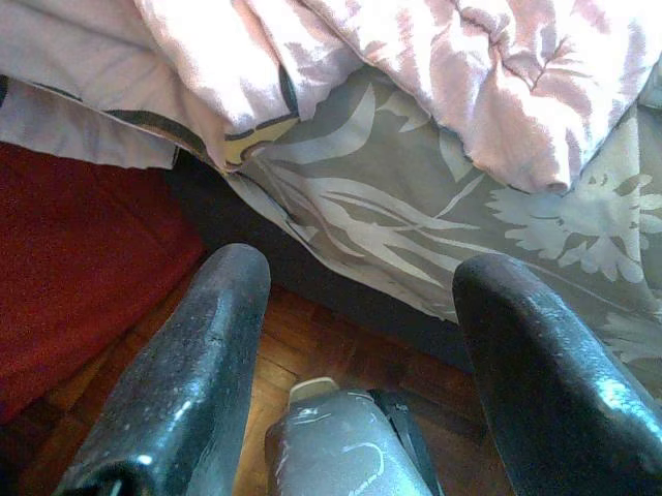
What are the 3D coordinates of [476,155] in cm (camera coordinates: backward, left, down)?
(-23.0, -8.2, -5.2)

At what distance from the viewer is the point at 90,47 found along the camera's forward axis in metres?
0.257

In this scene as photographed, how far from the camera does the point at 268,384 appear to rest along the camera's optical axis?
1.982 feet

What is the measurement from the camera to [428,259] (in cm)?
32.2

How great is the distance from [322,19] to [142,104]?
134 mm

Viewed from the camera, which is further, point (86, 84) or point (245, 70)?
point (86, 84)

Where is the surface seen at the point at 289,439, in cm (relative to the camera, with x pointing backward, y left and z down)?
(-19.3, 1.9, 8.9)

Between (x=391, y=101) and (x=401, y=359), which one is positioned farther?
(x=401, y=359)

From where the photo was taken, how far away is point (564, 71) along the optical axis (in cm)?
21.0

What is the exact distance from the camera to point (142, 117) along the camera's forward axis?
0.921 feet

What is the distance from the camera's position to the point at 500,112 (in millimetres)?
217

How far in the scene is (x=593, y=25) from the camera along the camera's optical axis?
0.209 meters

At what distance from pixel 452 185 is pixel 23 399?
0.594 m

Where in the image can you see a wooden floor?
[320, 340]

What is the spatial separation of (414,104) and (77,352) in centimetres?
54.7

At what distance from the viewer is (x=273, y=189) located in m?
0.378

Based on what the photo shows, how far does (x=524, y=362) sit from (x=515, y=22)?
0.687 feet

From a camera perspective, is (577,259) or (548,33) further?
(577,259)
